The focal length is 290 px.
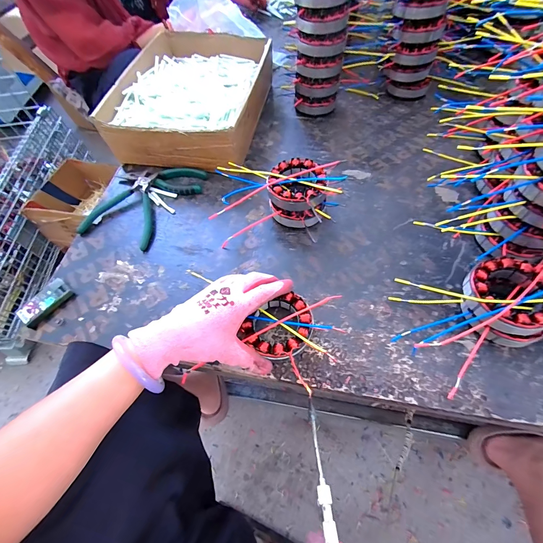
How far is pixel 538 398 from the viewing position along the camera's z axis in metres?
0.314

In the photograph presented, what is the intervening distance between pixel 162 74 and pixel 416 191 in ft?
1.692

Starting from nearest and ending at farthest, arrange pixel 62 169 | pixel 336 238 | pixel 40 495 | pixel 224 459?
pixel 40 495
pixel 336 238
pixel 224 459
pixel 62 169

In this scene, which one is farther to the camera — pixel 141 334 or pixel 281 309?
pixel 281 309

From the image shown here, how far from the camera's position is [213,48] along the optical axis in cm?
67.4

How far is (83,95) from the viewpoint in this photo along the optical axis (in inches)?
32.86

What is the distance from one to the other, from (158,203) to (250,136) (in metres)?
0.218

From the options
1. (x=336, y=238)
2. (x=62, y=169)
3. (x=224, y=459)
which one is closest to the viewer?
(x=336, y=238)

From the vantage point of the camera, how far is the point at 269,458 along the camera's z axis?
0.763 meters

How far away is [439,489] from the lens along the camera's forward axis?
0.707 metres

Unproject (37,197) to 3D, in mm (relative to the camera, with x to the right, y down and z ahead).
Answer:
(-730, -230, 914)

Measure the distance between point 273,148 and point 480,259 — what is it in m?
0.384

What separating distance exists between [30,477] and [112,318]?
0.193 m

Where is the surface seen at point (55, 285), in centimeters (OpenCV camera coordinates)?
(-30.2, 1.9, 40.9)

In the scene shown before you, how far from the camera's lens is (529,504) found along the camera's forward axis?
48.0cm

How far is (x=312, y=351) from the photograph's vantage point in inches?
14.00

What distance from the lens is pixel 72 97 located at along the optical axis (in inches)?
33.91

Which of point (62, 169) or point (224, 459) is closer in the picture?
point (224, 459)

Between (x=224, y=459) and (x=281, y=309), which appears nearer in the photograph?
(x=281, y=309)

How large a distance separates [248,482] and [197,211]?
2.294ft

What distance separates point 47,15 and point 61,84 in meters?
0.199

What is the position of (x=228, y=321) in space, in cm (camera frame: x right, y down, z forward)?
(-4.4, 5.1, 29.9)

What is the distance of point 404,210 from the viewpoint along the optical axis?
45.6 centimetres
